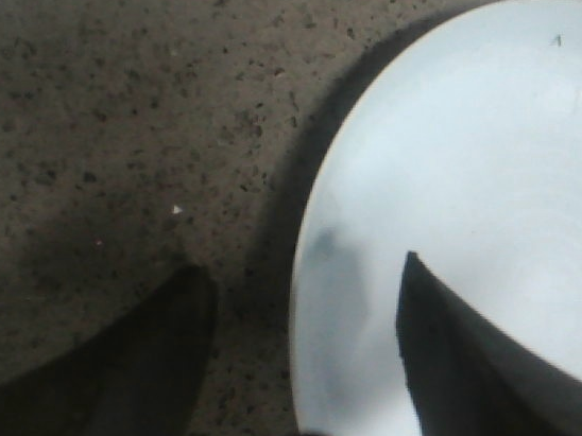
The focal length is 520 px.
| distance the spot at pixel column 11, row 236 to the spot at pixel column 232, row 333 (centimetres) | 5.5 |
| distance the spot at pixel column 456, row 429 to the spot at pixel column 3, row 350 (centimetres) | 9.4 |
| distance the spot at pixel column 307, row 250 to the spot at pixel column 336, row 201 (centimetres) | 1.7 |
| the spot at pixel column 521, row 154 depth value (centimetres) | 16.0 |
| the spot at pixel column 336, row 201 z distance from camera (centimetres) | 13.2 |
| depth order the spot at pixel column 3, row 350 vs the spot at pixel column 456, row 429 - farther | spot at pixel column 3, row 350 |
